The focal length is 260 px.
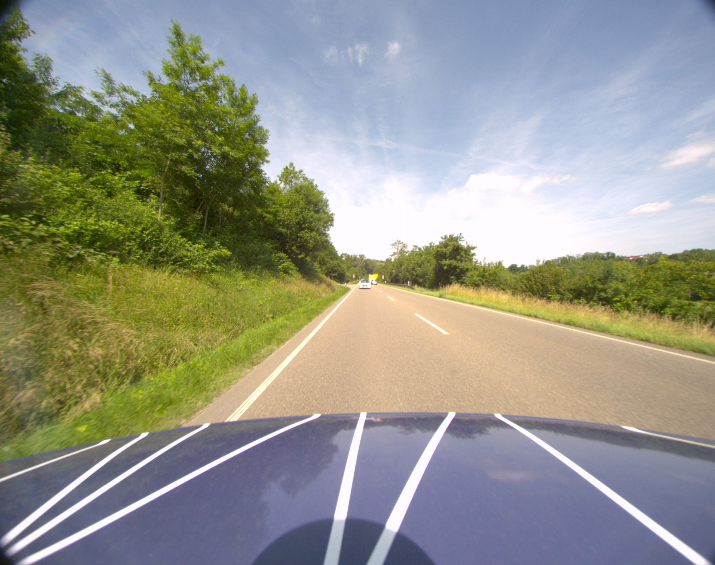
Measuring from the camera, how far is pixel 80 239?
7014mm

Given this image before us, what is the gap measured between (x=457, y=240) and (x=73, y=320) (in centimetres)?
3240

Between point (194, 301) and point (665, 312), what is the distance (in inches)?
762

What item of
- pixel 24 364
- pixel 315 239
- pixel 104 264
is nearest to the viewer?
pixel 24 364

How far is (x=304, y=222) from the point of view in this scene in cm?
2577

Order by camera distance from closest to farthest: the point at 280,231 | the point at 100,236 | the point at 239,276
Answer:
the point at 100,236 < the point at 239,276 < the point at 280,231

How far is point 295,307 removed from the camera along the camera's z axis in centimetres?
1443

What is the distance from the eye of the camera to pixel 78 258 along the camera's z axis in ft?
20.0

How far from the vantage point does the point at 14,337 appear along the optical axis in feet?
12.1

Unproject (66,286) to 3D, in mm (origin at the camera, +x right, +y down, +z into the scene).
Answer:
(-6235, 86, 5793)

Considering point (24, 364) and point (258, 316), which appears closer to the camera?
point (24, 364)

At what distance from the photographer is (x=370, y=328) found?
29.0 feet

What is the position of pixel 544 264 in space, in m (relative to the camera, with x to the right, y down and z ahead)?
(15.68, -1.46, 21.42)

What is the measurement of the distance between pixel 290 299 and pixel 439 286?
23.5 metres

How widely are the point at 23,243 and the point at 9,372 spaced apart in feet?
11.7

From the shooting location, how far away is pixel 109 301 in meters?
6.02

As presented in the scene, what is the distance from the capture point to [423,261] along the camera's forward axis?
4848 centimetres

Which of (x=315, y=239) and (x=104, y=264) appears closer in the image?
(x=104, y=264)

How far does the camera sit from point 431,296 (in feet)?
78.8

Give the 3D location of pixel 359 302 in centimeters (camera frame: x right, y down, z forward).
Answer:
(18, 140, 1852)

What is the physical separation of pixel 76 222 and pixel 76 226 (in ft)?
0.33

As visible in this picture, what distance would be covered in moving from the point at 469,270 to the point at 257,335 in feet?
89.2

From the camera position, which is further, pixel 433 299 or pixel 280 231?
pixel 280 231
